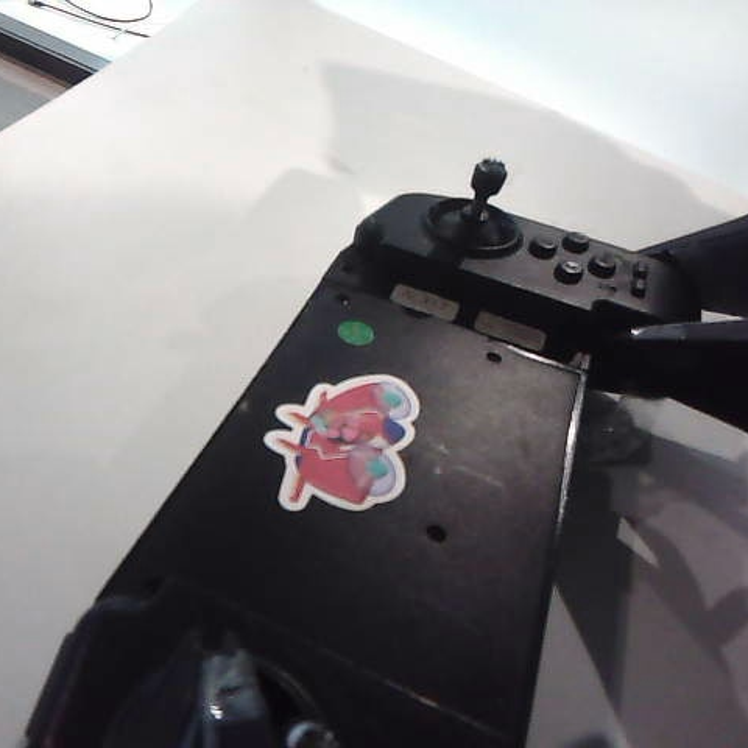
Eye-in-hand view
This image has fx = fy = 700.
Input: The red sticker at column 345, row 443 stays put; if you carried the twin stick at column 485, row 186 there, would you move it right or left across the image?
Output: left
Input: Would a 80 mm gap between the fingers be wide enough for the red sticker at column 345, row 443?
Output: yes
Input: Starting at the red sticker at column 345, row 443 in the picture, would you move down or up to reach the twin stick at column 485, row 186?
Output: up
